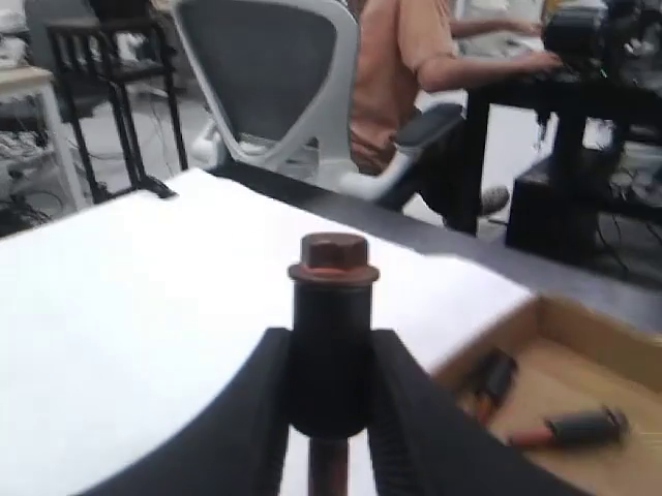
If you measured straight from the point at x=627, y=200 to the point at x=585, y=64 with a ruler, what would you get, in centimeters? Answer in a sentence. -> The distance of the point at x=627, y=200 from the point at x=585, y=64 is about 99.5 cm.
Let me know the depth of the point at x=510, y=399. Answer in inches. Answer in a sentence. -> The distance from the camera to the point at x=510, y=399 is 14.1 in.
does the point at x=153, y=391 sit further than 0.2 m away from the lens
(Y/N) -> Y
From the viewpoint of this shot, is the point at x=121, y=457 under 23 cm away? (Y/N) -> N
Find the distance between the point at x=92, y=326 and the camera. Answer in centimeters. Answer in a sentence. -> The range from the camera to the point at x=92, y=326 is 45.8 cm.
